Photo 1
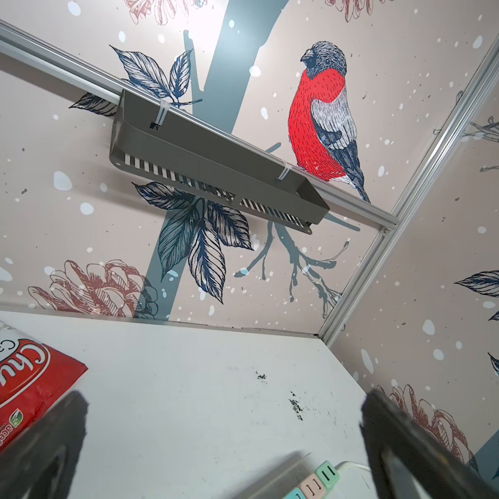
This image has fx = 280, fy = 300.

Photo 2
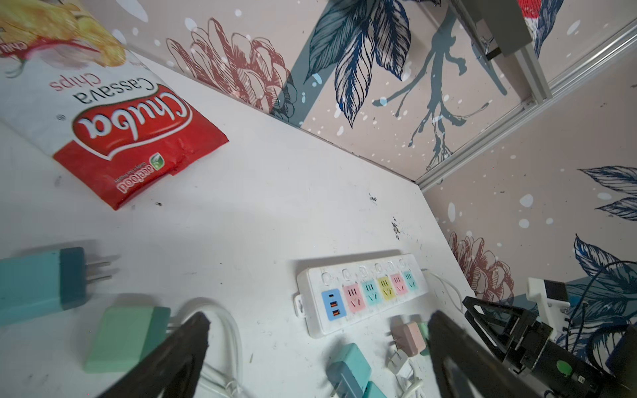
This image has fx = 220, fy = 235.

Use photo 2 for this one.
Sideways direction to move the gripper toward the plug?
Left.
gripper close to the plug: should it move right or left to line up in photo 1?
Right.
